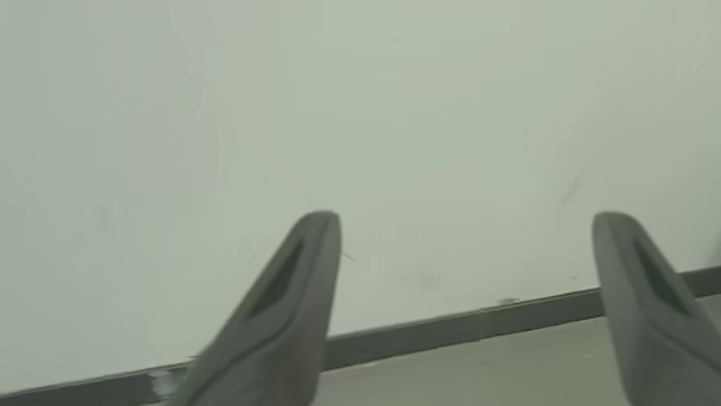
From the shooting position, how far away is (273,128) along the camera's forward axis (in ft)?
1.990

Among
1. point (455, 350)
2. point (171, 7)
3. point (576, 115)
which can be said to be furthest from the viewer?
point (455, 350)

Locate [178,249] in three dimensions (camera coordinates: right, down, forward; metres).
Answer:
(-0.173, 0.045, 0.673)

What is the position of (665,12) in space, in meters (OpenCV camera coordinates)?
(0.292, -0.183, 0.570)

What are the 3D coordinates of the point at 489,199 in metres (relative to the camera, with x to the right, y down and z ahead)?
(0.137, -0.003, 0.679)

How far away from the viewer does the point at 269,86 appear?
22.93 inches

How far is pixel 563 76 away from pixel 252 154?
12.01 inches

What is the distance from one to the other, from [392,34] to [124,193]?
28.3 cm

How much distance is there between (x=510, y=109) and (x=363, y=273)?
0.241 meters

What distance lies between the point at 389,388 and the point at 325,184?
0.253 meters

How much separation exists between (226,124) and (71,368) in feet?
1.085

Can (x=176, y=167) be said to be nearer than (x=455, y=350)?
Yes

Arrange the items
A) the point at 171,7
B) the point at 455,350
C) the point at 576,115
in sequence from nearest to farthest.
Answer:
1. the point at 171,7
2. the point at 576,115
3. the point at 455,350

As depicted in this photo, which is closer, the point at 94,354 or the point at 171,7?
the point at 171,7

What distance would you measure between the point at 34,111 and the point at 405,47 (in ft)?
1.024

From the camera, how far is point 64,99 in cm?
57.3

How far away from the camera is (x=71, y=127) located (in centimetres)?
58.9

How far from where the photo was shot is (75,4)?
529 millimetres

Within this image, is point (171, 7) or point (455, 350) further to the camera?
point (455, 350)

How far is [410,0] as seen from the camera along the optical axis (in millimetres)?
546

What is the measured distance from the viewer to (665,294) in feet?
0.274

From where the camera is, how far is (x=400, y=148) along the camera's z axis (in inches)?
24.84

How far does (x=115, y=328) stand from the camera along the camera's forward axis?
0.719 metres
